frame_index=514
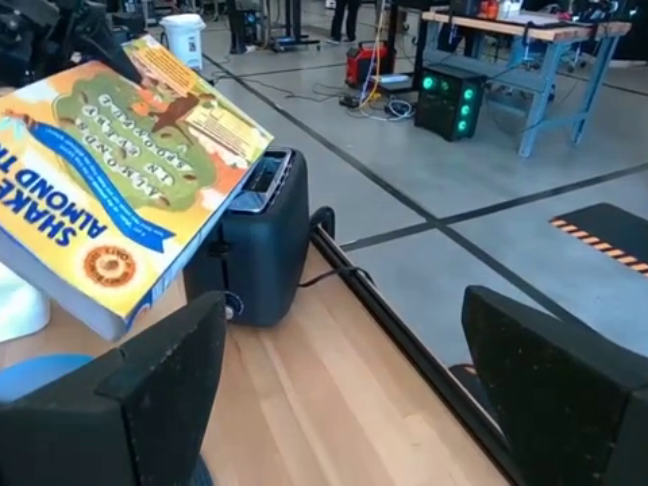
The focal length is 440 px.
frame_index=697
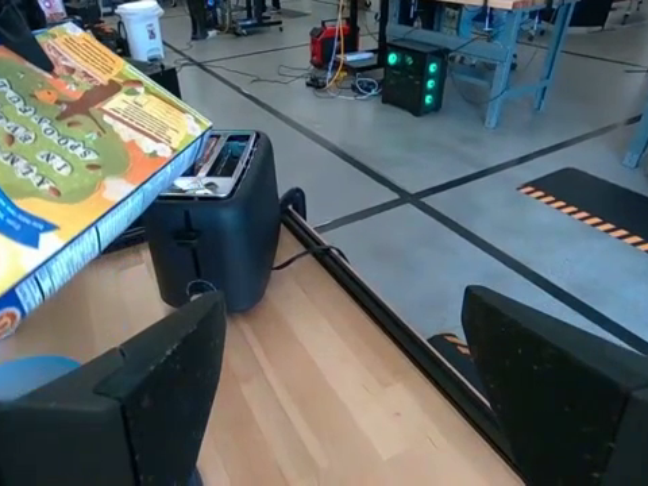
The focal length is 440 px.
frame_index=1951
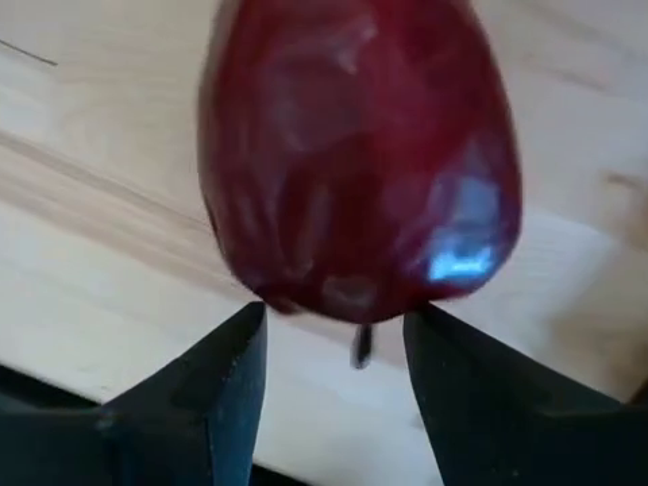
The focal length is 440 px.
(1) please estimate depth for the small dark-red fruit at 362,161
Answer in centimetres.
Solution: 9 centimetres
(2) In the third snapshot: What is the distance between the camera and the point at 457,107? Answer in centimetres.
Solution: 9 centimetres
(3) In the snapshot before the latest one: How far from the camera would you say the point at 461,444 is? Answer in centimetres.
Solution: 45 centimetres
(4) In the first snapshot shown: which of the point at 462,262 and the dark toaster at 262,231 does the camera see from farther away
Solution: The point at 462,262
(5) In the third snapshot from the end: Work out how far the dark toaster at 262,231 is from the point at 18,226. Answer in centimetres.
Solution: 26 centimetres
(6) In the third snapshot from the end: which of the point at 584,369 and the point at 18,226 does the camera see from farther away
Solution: The point at 18,226
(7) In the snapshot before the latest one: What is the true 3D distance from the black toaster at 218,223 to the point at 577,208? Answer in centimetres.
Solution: 244 centimetres
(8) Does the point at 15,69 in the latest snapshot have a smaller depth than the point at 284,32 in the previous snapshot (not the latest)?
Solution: Yep
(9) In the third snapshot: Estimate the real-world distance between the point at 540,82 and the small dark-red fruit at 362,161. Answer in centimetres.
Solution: 8 centimetres
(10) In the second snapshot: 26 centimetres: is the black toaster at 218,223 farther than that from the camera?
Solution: Yep
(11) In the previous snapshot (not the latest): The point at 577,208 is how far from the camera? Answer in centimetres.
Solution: 244 centimetres
